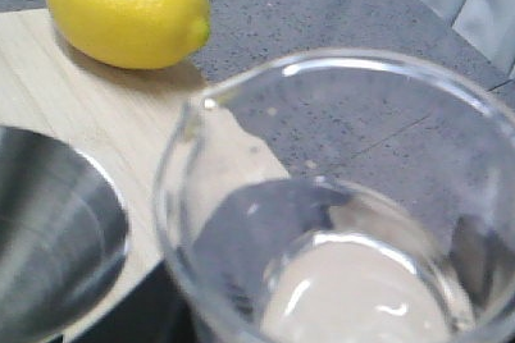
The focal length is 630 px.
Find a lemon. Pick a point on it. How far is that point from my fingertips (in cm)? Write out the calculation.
Where the fingertips would meet: at (349, 263), depth ≈ 11.7 cm
Lemon: at (128, 5), depth ≈ 30.9 cm
Ahead = object depth − fingertip depth = 30.9 − 11.7 = 19.2 cm
Right of the fingertips ≈ -10.7 cm
Down from the fingertips ≈ -7.5 cm
Distance = √(ahead² + right² + down²) = √(19.2² + (-10.7)² + (-7.5)²) = 23.2 cm
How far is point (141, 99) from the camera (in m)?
0.34
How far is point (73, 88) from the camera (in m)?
0.32
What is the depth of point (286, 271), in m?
0.11
